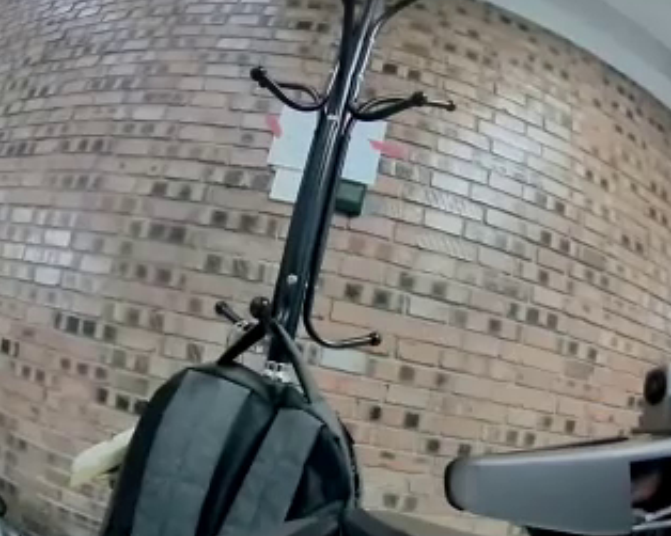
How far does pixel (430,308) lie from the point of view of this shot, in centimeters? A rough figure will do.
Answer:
~83 centimeters
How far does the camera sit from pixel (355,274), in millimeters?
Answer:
~840 millimeters
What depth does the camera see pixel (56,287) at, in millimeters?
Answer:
~787 millimeters
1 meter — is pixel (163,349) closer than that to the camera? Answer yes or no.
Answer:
yes
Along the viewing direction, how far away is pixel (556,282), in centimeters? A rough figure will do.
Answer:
~88 centimeters
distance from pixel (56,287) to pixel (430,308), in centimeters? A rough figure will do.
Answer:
~107 centimeters
